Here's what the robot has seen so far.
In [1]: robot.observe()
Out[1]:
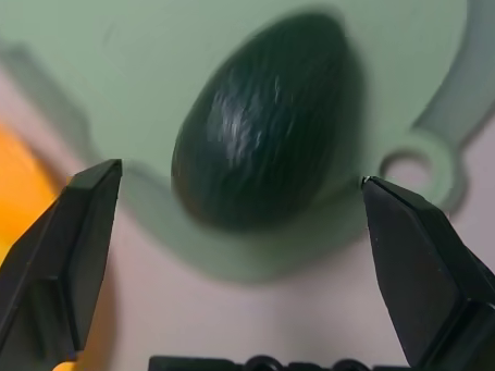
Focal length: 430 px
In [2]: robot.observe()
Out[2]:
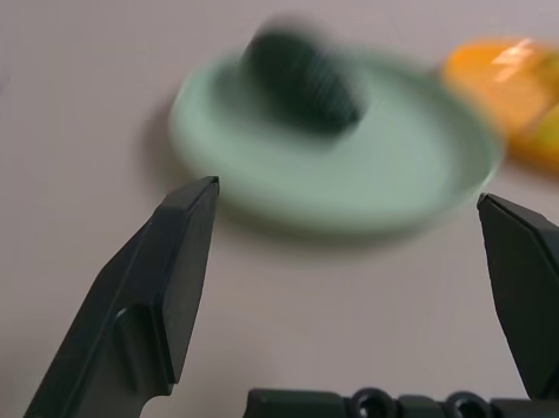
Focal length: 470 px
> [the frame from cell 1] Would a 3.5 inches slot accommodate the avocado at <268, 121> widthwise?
Yep
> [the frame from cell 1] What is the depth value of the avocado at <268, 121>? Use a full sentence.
The photo places the avocado at <268, 121> at a depth of 5.8 inches.
